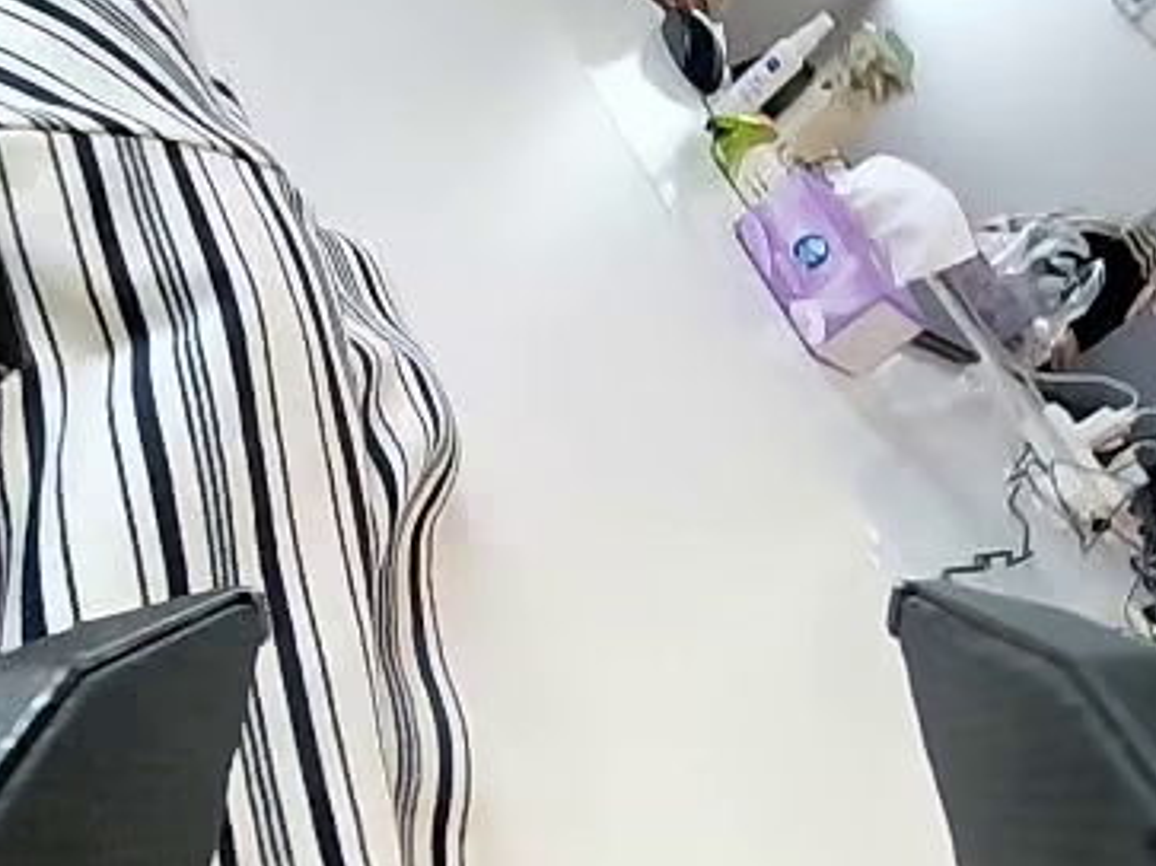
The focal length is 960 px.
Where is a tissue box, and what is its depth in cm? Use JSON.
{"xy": [826, 272], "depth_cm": 68.2}
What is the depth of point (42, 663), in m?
0.074
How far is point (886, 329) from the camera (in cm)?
70.8
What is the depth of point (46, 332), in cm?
18.9
